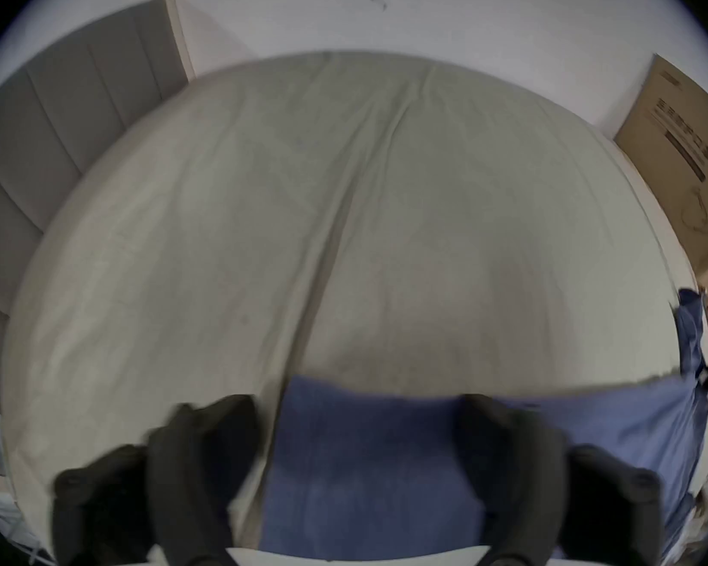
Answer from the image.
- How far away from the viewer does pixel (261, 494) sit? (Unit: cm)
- 8.3 centimeters.
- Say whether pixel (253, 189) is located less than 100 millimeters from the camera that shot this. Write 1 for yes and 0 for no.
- 0
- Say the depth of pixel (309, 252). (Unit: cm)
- 14.4 centimeters.
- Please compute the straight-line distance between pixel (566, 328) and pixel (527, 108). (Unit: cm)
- 48.7 centimeters.
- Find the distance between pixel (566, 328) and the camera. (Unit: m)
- 0.123 meters.
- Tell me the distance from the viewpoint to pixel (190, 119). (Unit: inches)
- 10.5 inches.
